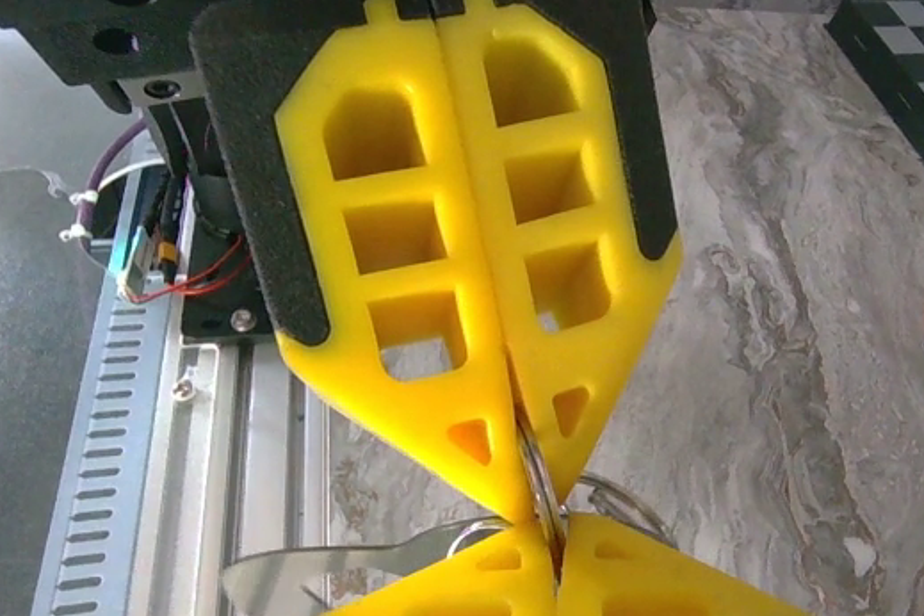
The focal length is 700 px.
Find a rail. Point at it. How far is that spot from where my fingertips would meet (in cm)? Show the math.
Where the fingertips would meet: pixel (555, 556), depth ≈ 9.3 cm
Rail: pixel (136, 454), depth ≈ 36.3 cm
Forward = object depth − fingertip depth = 36.3 − 9.3 = 27.0 cm
Right of the fingertips ≈ -21.7 cm
Down from the fingertips ≈ 5.0 cm
Straight-line distance = √(forward² + right² + down²) = √(27.0² + (-21.7)² + 5.0²) = 35.0 cm
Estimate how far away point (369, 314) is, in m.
0.079
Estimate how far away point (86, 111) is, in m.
0.487
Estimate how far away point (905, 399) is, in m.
0.459
